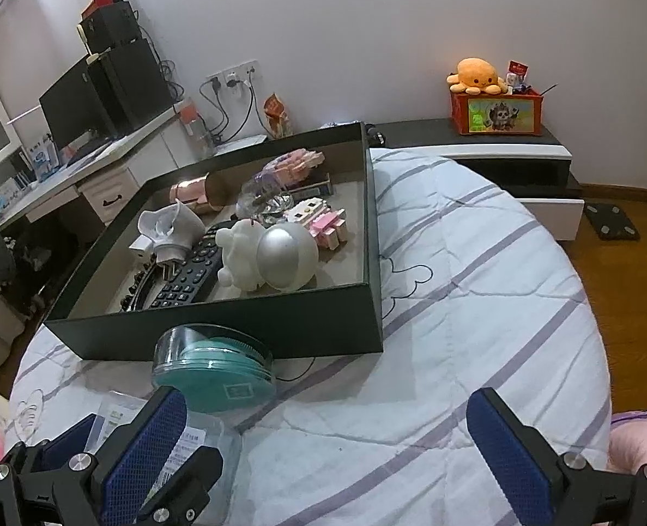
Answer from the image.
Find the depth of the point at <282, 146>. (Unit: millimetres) 347 mm
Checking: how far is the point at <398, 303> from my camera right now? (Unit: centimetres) 20.9 cm
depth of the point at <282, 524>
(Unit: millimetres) 124 mm
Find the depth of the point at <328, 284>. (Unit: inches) 9.4 in
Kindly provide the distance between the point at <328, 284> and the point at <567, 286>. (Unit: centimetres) 17.0 cm
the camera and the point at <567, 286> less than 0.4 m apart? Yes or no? Yes
